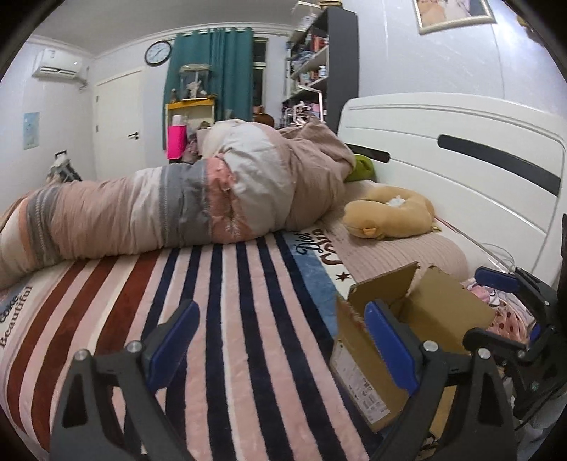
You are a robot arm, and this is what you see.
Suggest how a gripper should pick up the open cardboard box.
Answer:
Grip a side wall gently, without crushing it
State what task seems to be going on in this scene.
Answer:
Robot arms seem to be working around a bed, possibly tidying it or handling an open cardboard box.
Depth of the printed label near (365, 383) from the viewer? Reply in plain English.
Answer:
The camera's distance to the printed label near (365, 383) comes out to 204 mm.
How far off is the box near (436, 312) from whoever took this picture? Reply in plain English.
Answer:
The box near (436, 312) sits 249 mm from the camera.
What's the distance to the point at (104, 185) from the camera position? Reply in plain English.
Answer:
In camera coordinates, the point at (104, 185) has a depth of 500 mm.
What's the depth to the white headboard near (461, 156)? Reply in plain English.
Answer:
The white headboard near (461, 156) sits 522 mm from the camera.
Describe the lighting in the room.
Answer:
Bright and fairly even
